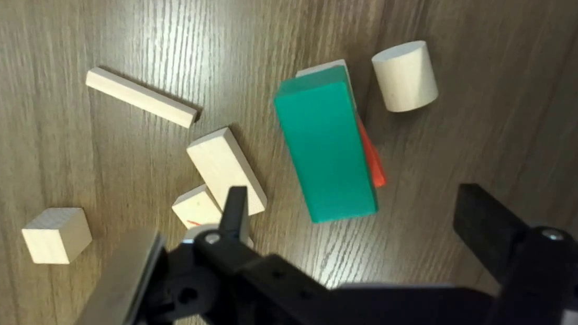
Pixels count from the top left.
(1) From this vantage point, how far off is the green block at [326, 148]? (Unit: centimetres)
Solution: 15.8
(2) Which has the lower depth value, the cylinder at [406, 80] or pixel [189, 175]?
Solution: cylinder at [406, 80]
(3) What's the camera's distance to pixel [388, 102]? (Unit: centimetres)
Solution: 21.5
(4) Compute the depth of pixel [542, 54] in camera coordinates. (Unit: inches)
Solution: 8.7
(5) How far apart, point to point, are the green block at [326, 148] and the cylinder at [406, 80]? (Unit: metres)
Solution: 0.075
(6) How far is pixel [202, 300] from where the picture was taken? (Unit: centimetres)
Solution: 11.6
